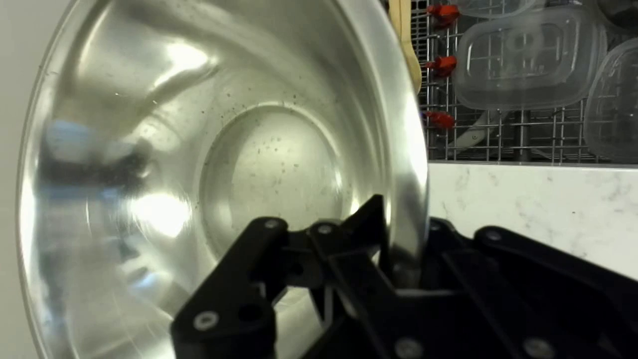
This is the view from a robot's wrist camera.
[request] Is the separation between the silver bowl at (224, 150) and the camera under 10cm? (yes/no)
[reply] no
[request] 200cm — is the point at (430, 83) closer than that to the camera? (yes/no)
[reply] yes
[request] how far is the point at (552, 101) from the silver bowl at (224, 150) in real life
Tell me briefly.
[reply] It comes to 54.7cm.
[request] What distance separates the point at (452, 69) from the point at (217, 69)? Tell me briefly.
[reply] They're about 55.4cm apart.
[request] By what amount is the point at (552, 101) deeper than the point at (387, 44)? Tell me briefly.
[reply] My estimate is 45.4cm.
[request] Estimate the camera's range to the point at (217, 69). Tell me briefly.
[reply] Estimated at 21.2cm.
